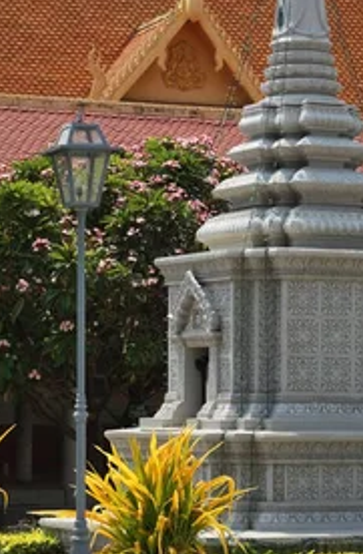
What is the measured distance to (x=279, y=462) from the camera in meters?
16.9

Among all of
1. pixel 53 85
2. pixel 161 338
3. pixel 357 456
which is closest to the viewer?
pixel 357 456

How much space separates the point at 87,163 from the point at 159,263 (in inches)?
196

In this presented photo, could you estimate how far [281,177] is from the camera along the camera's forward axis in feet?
59.2

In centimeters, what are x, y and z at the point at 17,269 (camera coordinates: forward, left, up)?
(2390, 176, 8)

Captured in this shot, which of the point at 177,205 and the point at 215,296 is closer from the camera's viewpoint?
the point at 215,296

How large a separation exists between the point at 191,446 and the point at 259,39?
21.2 meters

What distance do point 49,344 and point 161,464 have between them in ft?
30.6

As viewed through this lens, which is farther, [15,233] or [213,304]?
[15,233]

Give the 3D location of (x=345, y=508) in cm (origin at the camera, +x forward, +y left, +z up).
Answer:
(1709, -126, -178)

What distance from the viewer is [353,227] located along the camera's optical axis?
58.2 feet

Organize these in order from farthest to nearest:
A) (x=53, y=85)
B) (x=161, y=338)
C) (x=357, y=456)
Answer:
(x=53, y=85)
(x=161, y=338)
(x=357, y=456)

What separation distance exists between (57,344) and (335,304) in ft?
21.3

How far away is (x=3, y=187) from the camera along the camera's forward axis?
24324 millimetres

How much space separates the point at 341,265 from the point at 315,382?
0.93m

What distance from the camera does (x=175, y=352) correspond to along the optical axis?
1848 centimetres

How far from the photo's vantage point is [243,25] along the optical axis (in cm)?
3720

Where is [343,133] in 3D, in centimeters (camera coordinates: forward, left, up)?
(1839, -134, 119)

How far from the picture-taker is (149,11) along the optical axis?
36748 mm

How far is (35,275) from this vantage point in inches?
936

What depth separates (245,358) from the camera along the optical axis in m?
17.4

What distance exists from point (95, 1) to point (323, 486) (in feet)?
67.6

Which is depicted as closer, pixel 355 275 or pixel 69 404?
pixel 355 275
